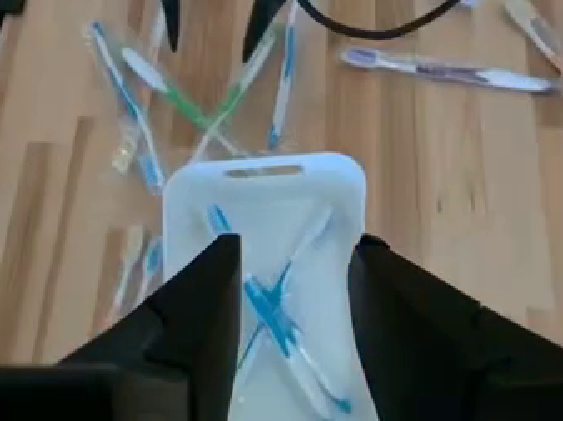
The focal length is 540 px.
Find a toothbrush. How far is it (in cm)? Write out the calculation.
Pixel: (420, 65)
Opposite edges: (342, 54), (556, 88)
Apparent size = sqrt((556 - 342)^2 + (88 - 54)^2) = 217 px
Physical size ≈ 18.3 cm
Depth = focal length * physical size / apparent size = 540 * 18.3 / 217 = 45.5 cm
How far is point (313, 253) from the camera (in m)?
0.42
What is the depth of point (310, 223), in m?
0.43
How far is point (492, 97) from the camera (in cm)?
46.2
